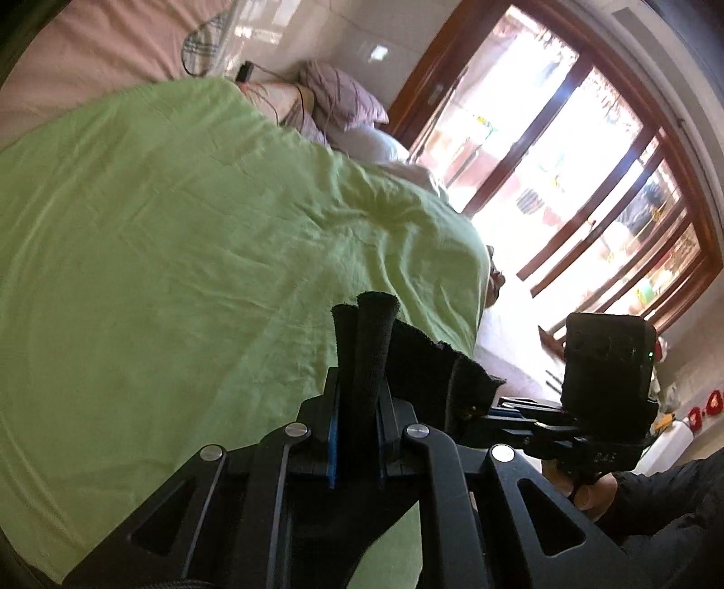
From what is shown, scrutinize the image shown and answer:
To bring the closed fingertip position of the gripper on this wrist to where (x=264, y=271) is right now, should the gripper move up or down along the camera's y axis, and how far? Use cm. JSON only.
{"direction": "up", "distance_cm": 6.6}

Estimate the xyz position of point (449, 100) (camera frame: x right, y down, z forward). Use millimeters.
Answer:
(582, -1279, 1336)

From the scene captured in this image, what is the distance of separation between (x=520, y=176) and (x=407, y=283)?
5.861 ft

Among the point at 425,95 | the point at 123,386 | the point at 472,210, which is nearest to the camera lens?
the point at 123,386

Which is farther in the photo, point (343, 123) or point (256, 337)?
point (343, 123)

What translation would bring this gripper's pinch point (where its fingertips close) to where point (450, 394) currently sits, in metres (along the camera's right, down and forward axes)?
(0.050, 0.013, 0.007)

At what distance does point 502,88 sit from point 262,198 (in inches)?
71.89

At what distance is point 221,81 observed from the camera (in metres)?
0.42

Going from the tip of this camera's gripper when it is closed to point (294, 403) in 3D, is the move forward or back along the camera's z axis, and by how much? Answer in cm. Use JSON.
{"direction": "forward", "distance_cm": 6.2}

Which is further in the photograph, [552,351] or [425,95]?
[552,351]

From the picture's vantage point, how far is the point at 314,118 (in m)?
1.12

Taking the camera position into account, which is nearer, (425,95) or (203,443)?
(203,443)

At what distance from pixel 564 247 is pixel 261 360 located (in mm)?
2133

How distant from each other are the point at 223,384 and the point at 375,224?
0.944 feet

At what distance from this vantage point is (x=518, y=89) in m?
1.13

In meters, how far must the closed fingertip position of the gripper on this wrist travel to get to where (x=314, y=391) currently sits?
0.09

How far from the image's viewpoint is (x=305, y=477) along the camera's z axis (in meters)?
0.06

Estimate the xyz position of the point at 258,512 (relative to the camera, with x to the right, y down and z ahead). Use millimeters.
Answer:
(-21, 45, 46)

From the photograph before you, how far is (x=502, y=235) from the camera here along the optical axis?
181.6 centimetres

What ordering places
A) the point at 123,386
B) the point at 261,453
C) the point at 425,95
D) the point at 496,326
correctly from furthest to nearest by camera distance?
the point at 425,95
the point at 496,326
the point at 123,386
the point at 261,453

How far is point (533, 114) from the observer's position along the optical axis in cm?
119.8

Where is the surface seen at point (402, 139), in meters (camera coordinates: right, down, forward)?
(0.292, -1.030, 1.513)

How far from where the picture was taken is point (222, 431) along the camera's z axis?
159mm

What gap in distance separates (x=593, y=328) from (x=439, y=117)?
5.892 feet

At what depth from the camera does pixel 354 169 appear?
438 millimetres

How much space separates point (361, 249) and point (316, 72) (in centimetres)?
123.8

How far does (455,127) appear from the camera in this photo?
4.932 feet
